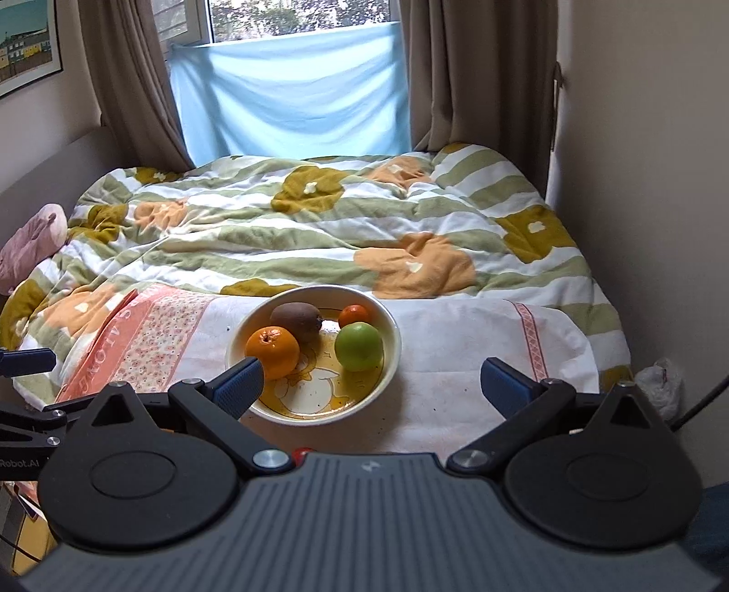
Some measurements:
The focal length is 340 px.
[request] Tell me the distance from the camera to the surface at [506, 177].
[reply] 39.2 inches
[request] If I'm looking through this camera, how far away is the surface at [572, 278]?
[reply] 25.2 inches
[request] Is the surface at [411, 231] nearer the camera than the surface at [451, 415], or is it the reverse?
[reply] the surface at [451, 415]
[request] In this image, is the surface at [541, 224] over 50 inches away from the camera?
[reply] no
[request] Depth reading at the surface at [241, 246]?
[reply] 35.8 inches
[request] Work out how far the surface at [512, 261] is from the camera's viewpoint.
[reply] 30.3 inches
